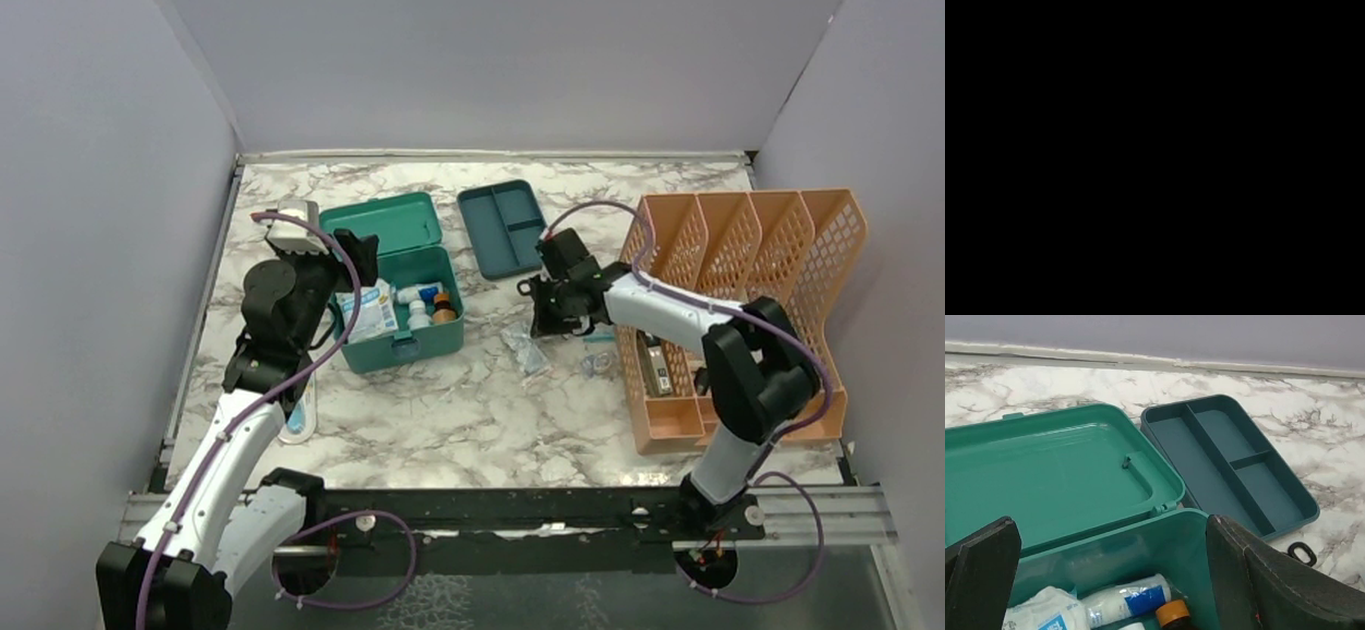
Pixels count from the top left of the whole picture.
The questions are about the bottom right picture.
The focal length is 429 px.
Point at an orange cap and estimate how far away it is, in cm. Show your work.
Position in the image: (1172, 613)
Edges: (1156, 617), (1185, 606)
Apparent size = √((1185 − 1156)² + (617 − 606)²) = 31 px
Actual size ≈ 2.7 cm
Distance = focal length × actual size ÷ apparent size = 429 × 2.7 ÷ 31 = 37.4 cm
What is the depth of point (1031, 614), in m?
0.310
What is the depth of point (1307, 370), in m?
0.740
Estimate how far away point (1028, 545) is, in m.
0.298
